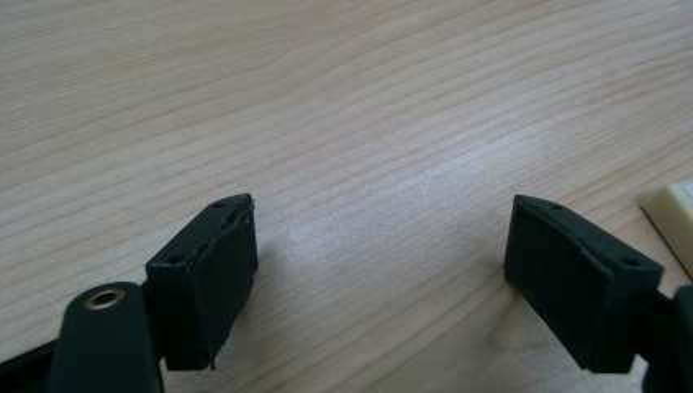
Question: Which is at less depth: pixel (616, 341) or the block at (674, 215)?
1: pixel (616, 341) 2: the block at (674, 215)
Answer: 1: pixel (616, 341)

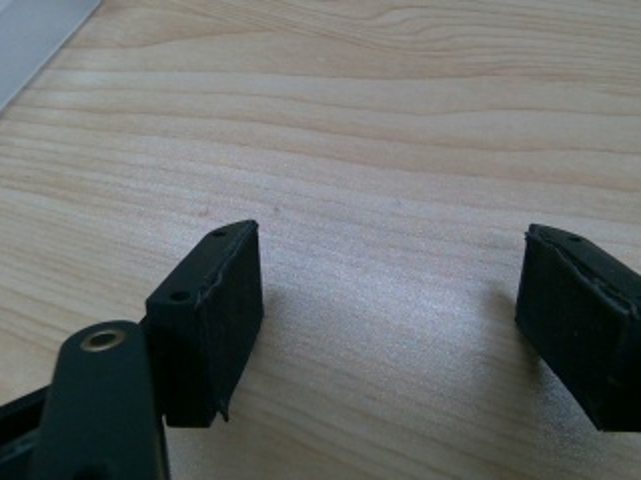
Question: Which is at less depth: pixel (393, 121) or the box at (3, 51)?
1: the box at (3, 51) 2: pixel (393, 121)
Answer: 2: pixel (393, 121)

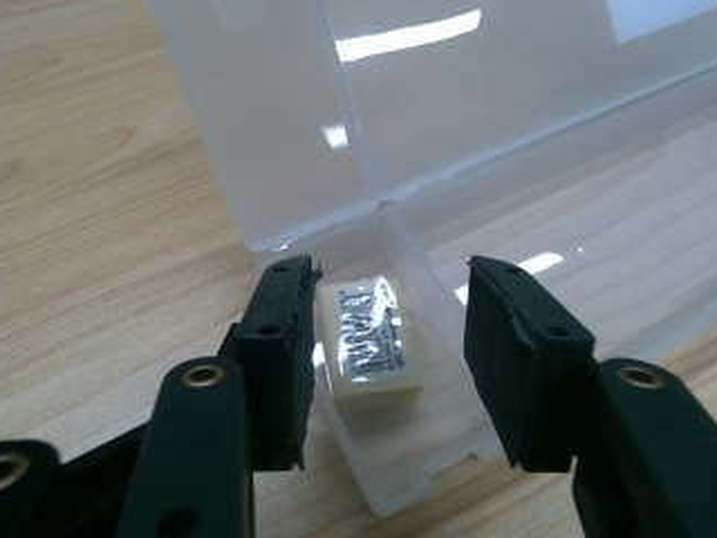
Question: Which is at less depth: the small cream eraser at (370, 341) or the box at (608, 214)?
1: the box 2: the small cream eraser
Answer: 2: the small cream eraser

